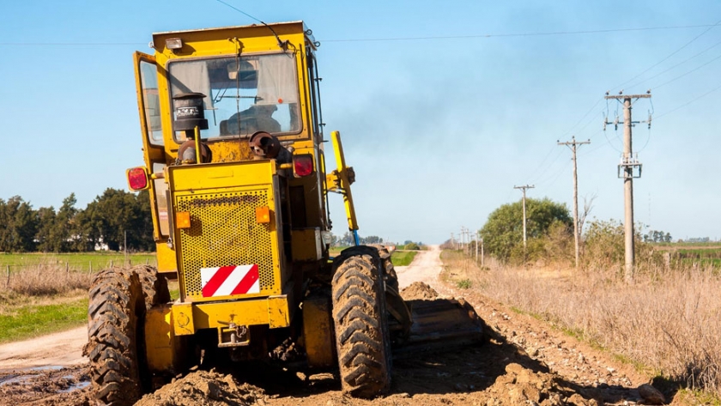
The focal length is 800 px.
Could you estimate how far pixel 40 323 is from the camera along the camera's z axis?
20.1m

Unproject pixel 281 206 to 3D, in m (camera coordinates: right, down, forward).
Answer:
(-0.81, 0.03, 8.13)

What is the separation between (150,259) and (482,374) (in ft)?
172

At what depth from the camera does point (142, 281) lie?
8570 mm

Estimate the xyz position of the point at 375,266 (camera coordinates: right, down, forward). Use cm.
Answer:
(15, 64, 800)

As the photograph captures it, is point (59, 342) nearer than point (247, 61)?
No

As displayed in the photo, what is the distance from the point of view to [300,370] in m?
9.33

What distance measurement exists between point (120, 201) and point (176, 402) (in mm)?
73104

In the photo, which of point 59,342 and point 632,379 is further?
point 59,342

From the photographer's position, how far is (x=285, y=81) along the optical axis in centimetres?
870

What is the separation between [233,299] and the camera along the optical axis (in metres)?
7.39

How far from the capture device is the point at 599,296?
15969 mm

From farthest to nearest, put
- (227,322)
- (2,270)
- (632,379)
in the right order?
(2,270) → (632,379) → (227,322)

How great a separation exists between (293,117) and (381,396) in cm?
311

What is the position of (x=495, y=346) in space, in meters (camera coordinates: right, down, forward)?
(1.97, 2.09, 11.66)

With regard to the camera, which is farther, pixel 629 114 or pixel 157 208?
pixel 629 114

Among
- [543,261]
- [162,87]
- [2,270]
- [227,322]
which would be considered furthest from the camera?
[543,261]

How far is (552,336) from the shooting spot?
14.3 metres

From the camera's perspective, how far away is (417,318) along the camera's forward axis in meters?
11.7

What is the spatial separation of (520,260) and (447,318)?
37666mm

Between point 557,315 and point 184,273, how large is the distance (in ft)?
33.9

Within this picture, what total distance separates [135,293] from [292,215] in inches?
73.3

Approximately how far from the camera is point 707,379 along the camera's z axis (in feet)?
31.7
